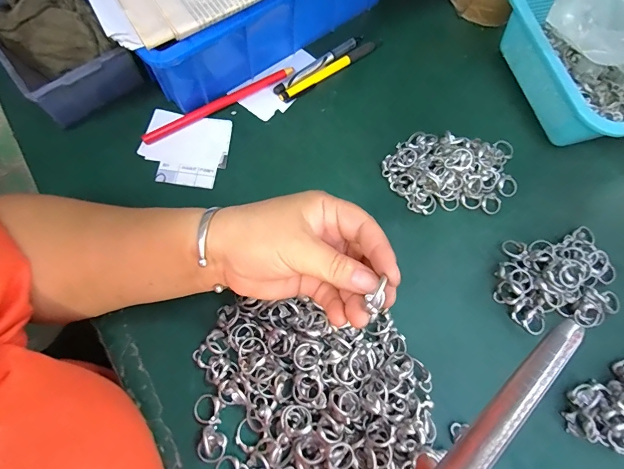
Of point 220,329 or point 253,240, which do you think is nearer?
point 253,240

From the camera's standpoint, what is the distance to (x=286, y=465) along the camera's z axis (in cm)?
26.6

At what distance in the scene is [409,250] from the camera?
33.3cm

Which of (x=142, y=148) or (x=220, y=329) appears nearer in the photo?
(x=220, y=329)

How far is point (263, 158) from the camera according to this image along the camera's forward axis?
35.5 cm

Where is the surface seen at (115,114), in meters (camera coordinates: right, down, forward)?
(-0.195, -0.119, 0.355)

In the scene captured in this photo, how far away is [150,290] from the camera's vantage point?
0.25 m

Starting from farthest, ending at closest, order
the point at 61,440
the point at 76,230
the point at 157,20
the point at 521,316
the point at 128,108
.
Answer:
the point at 128,108
the point at 521,316
the point at 157,20
the point at 76,230
the point at 61,440

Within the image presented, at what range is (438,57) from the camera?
0.41 meters

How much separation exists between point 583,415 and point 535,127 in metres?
0.28

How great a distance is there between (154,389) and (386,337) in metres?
0.19

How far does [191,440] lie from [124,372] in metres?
0.07

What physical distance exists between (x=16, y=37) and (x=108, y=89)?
8.8cm

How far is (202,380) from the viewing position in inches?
11.30

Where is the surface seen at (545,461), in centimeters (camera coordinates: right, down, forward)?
(19.3, 18.7, 29.5)

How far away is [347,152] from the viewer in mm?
364

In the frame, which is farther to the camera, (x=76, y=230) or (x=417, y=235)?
(x=417, y=235)

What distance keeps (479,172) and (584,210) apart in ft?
0.40

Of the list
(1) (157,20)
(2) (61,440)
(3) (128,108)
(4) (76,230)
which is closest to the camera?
(2) (61,440)

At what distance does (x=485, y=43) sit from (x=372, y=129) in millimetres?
181

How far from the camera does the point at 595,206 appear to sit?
0.36m

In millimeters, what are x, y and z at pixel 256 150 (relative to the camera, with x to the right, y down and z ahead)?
(-55, -84, 357)

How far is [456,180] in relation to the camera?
1.102 ft
